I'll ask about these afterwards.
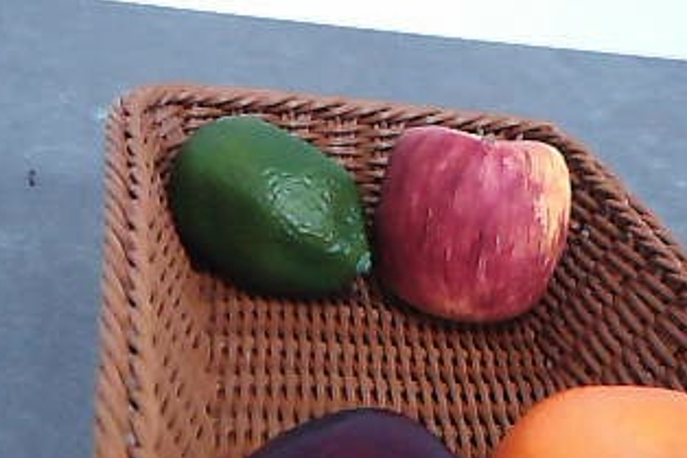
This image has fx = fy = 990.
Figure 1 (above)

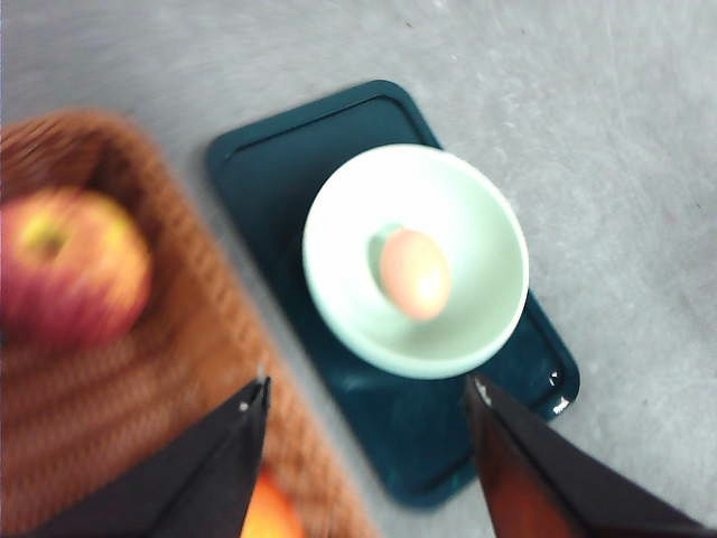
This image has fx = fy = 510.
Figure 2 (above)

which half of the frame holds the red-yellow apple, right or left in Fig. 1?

Right.

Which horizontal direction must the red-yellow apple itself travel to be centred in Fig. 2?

Right.

